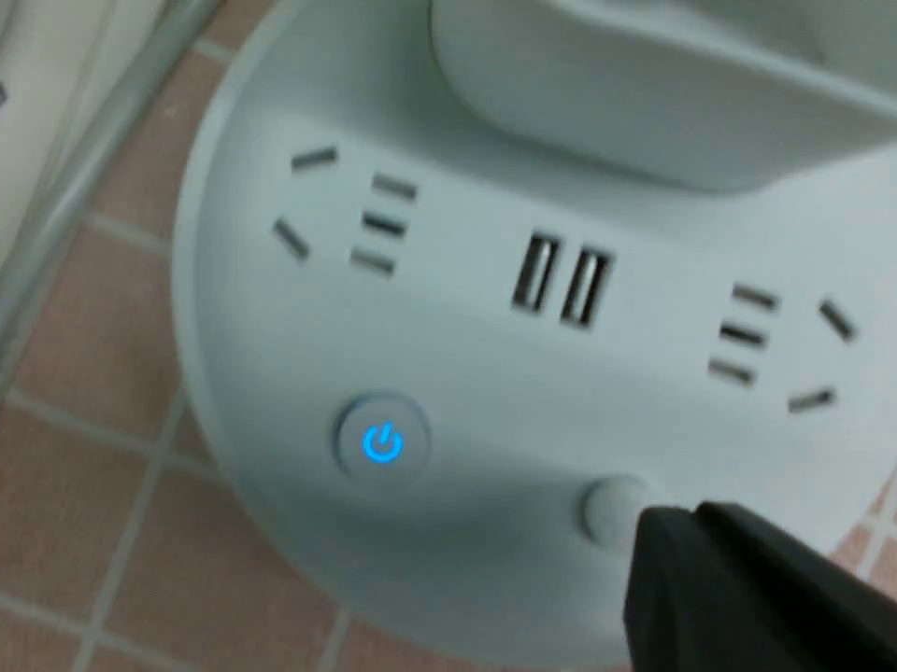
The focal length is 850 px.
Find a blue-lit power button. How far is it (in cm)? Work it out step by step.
Position in the image: (385, 446)
Edges: (336, 439), (429, 439)
Span in pixels = 429 - 336 = 93 px
Real span ≈ 1.6 cm
Distance = focal length × real span / span in pixels = 850 × 1.6 / 93 = 14.6 cm
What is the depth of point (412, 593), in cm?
15.0
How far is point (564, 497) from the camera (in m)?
0.145
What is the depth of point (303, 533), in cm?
14.9
